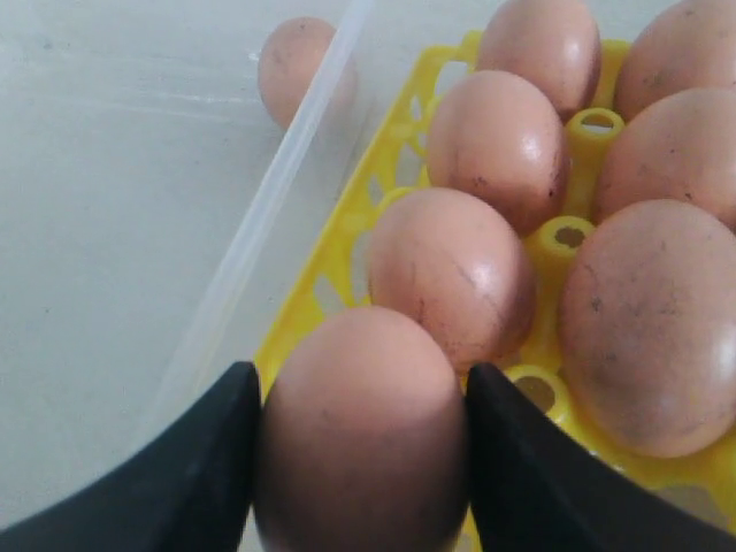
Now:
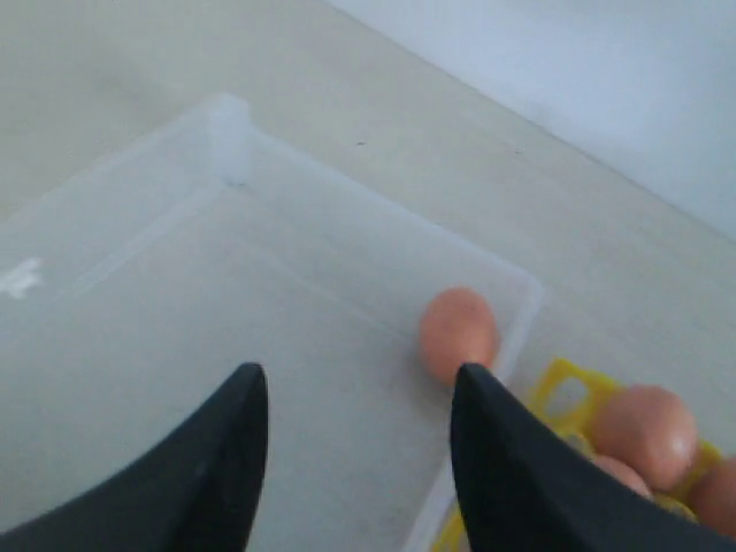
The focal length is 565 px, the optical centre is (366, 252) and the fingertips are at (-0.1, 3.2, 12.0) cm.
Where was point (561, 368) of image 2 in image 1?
[434, 57]
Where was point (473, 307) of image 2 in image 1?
[303, 26]
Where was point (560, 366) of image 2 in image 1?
[432, 55]
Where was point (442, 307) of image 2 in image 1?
[267, 43]
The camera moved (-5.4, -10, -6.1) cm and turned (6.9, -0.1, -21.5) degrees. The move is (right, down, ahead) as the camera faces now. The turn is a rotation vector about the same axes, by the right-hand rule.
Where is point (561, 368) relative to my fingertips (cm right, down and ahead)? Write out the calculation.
In image 1: (434, 57)
Lens distortion: small
Corrected for the turn = (434, 57) rotated by (-6.9, 0.1, 21.5) degrees = (485, 166)
Shift in y = 166 − 368 = -202 px
Pixels from centre = 166 − 252 = -86 px
Depth = (focal length × move down − pixels from centre × move ahead) / shift = (565 × (-10) − (-86) × (-6.1)) / (-202) = (-5650 − 524.6) / (-202) = -6174.6 / (-202) = 30.6 cm
Right of the camera = (x − centre x) × depth / focal length = (561 − 366) × 30.6 / 565 = 10.6 cm
Down from the camera = (y − centre y) × depth / focal length = (368 − 252) × 30.6 / 565 = 6.3 cm
Offset = (right, down, depth) − fingertips = (10.6, 6.3, 30.6) − (-0.1, 3.2, 12.0) = (10.7, 3.1, 18.6) cm
Between the fingers? no
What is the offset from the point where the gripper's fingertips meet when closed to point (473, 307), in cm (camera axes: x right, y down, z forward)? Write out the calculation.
In image 1: (303, 26)
Lens distortion: small
Corrected for the turn = (303, 26) rotated by (-6.9, 0.1, 21.5) degrees = (378, 93)
Shift in y = 93 − 307 = -214 px
Pixels from centre = 93 − 252 = -159 px
Depth = (focal length × move down − pixels from centre × move ahead) / shift = (565 × (-10) − (-159) × (-6.1)) / (-214) = (-5650 − 969.9) / (-214) = -6619.9 / (-214) = 30.9 cm
Right of the camera = (x − centre x) × depth / focal length = (473 − 366) × 30.9 / 565 = 5.9 cm
Down from the camera = (y − centre y) × depth / focal length = (307 − 252) × 30.9 / 565 = 3.0 cm
Offset = (right, down, depth) − fingertips = (5.9, 3.0, 30.9) − (-0.1, 3.2, 12.0) = (6.0, -0.2, 18.9) cm
Between the fingers? no
